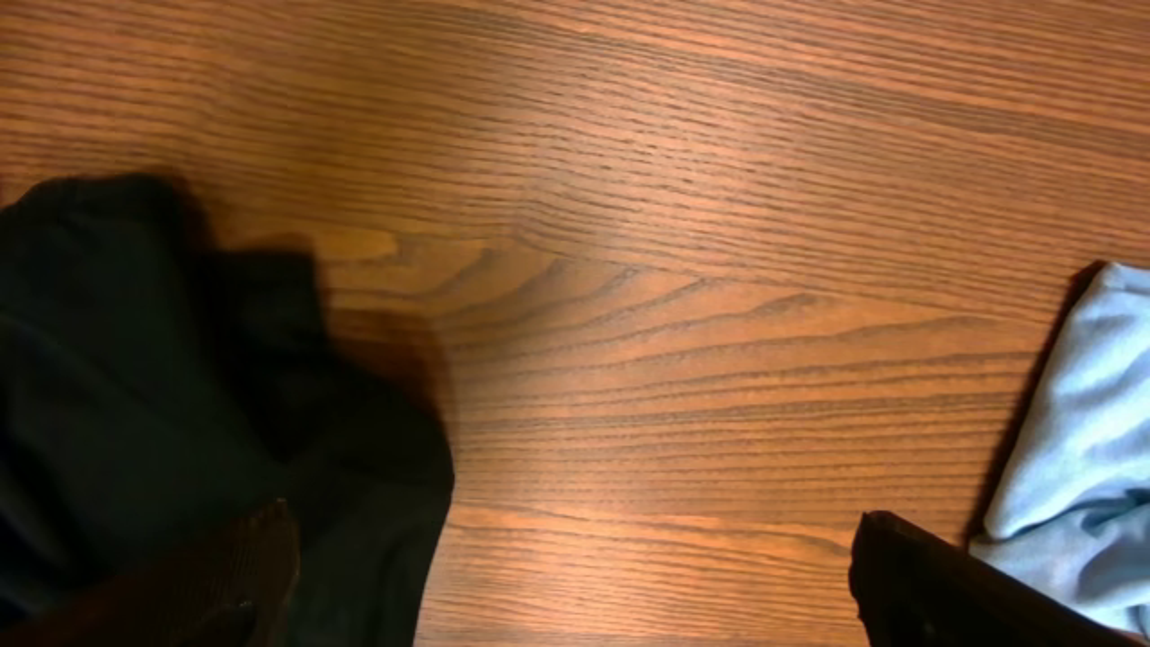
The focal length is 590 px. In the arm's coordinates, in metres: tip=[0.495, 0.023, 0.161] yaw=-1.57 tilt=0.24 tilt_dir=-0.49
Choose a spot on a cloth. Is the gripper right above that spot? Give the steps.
Cloth: at (189, 412)
Going straight down, the gripper lands at: (530, 310)
Gap right in the picture ≈ -0.136 m
Gap up in the picture ≈ -0.035 m
Picture right, in the arm's axes = (cos(yaw), sin(yaw)) = (cos(-1.57), sin(-1.57)) = (0.001, -1.000)
Picture up, in the arm's axes = (-sin(yaw), cos(yaw)) = (1.000, 0.001)
Move = gap right × picture right + gap up × picture up = -0.136 × (0.001, -1.000) + (-0.035) × (1.000, 0.001) = (-0.035, 0.136) m
Goal = tip + move = (0.495, 0.023) + (-0.035, 0.136) = (0.460, 0.159) m
Distance to move = √((-0.035)² + 0.136²) = 0.140 m
Lined up (within 0.02 m)? 0.140 ≥ 0.02, so no
